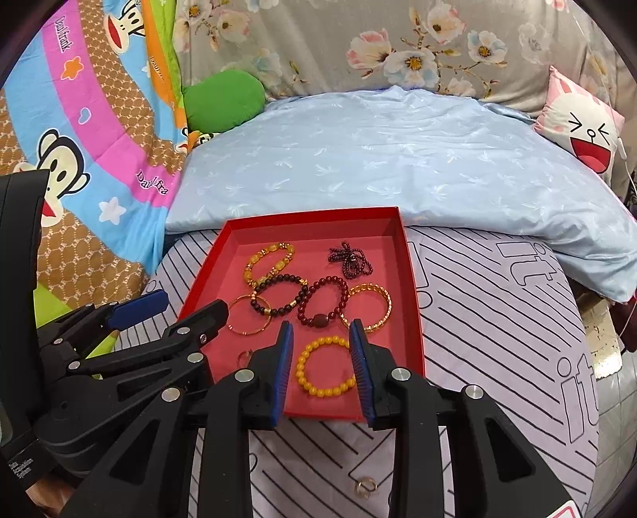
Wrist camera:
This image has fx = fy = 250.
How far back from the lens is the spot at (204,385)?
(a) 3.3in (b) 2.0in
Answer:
a
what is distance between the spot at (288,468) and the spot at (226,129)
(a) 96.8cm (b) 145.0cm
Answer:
a
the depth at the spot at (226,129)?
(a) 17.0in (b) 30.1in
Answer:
b
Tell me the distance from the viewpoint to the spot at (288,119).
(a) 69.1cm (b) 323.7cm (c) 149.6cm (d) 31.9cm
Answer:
a
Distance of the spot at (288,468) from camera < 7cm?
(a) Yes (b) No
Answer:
b
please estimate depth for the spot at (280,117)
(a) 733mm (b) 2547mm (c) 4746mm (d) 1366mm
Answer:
a
